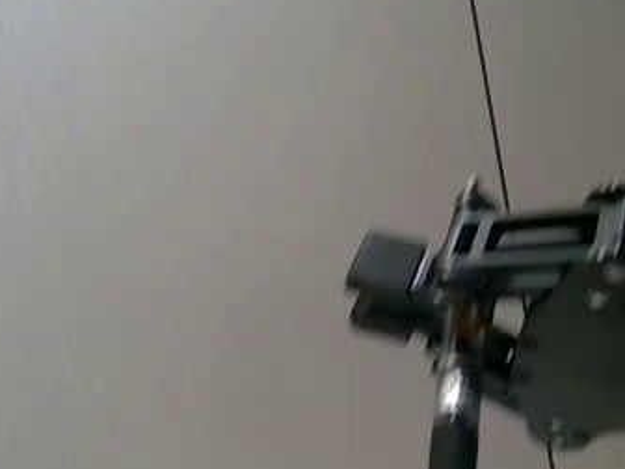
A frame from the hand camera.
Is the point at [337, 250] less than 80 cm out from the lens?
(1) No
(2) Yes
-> (2)
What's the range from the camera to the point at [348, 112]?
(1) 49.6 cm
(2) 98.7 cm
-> (1)
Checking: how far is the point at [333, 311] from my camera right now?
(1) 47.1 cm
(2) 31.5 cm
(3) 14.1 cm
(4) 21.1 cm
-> (1)
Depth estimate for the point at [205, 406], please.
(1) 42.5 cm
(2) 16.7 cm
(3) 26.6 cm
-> (1)
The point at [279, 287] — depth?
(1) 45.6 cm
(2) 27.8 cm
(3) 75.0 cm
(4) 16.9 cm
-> (1)
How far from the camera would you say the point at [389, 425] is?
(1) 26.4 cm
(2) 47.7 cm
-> (2)
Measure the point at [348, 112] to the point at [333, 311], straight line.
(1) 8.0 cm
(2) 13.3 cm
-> (2)
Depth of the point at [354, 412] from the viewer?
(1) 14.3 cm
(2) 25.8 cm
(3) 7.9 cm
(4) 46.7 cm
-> (4)
